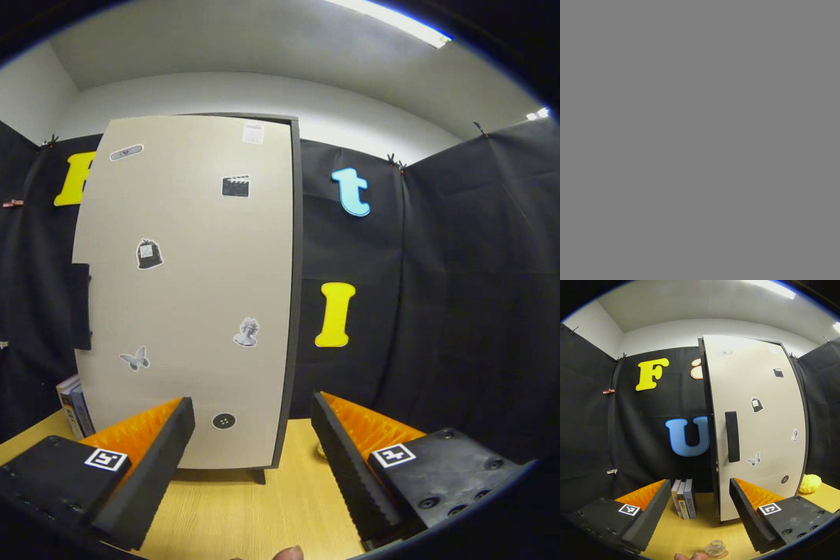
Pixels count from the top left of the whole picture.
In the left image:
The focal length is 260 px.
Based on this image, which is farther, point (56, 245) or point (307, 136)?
point (307, 136)

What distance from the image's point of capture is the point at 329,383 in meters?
0.997

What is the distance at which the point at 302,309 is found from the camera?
3.184ft

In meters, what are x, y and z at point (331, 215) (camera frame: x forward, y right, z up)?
(0.994, 0.220, 0.301)

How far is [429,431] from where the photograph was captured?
0.664 metres

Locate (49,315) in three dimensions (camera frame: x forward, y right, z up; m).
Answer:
(0.591, -0.807, -0.139)

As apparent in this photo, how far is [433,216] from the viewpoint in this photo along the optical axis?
0.894 metres

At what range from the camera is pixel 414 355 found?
887mm

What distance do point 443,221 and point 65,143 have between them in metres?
1.616

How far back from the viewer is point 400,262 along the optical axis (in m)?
1.062

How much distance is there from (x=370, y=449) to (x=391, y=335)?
3.600ft

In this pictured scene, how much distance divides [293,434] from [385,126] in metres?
1.876

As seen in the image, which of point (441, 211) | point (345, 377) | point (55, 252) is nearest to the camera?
point (55, 252)

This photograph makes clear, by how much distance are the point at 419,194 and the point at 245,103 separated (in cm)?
103.5

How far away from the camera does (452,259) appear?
786 mm

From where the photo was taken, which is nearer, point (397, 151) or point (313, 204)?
point (313, 204)

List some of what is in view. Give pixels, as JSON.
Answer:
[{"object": "shut beige sticker-dotted cabinet door", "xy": [191, 295]}]

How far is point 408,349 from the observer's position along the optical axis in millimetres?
937
